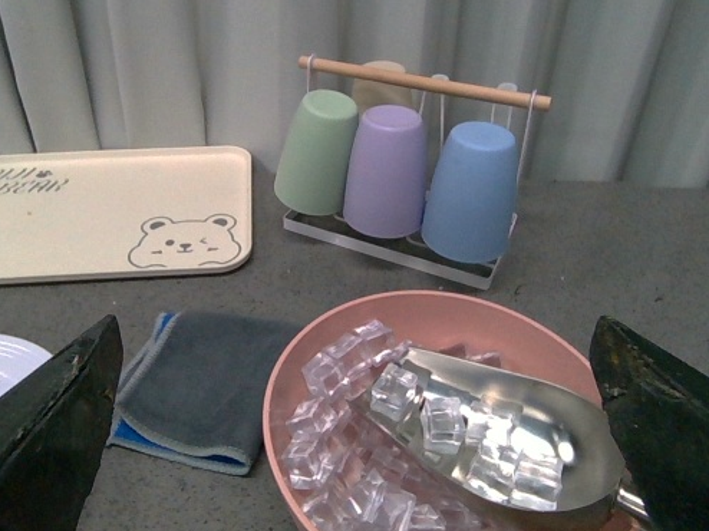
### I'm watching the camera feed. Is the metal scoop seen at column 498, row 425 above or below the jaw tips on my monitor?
below

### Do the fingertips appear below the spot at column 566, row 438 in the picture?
no

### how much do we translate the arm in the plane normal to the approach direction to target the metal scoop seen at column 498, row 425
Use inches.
4.0 in to the right; 7.7 in down

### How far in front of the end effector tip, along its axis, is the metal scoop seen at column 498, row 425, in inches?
5.3 in

